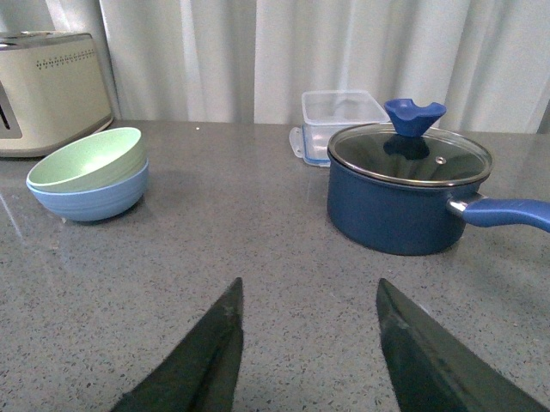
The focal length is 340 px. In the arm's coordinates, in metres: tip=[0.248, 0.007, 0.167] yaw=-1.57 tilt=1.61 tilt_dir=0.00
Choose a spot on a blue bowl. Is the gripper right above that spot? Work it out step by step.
Blue bowl: pixel (106, 202)
Spot straight below the gripper: below the picture
Gap right in the picture: about -0.196 m
Gap up in the picture: about 0.255 m
Picture right, in the arm's axes = (cos(yaw), sin(yaw)) = (cos(-1.57), sin(-1.57)) = (0.001, -1.000)
Picture up, in the arm's axes = (-sin(yaw), cos(yaw)) = (1.000, 0.001)
Move = gap right * picture right + gap up * picture up = -0.196 * (0.001, -1.000) + 0.255 * (1.000, 0.001) = (0.255, 0.196) m
Target = tip + move = (0.248, 0.007) + (0.255, 0.196) = (0.503, 0.203) m
Length of the move = sqrt(0.255^2 + 0.196^2) = 0.322 m
Lined up (within 0.02 m)? 0.322 >= 0.02, so no
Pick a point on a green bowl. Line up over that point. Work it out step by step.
Green bowl: pixel (81, 163)
Spot straight below the gripper: below the picture
Gap right in the picture: about -0.268 m
Gap up in the picture: about 0.349 m
Picture right, in the arm's axes = (cos(yaw), sin(yaw)) = (cos(-1.57), sin(-1.57)) = (0.001, -1.000)
Picture up, in the arm's axes = (-sin(yaw), cos(yaw)) = (1.000, 0.001)
Move = gap right * picture right + gap up * picture up = -0.268 * (0.001, -1.000) + 0.349 * (1.000, 0.001) = (0.349, 0.268) m
Target = tip + move = (0.248, 0.007) + (0.349, 0.268) = (0.597, 0.275) m
Length of the move = sqrt(0.349^2 + 0.268^2) = 0.440 m
Lined up already (within 0.02 m)? 0.440 >= 0.02, so no
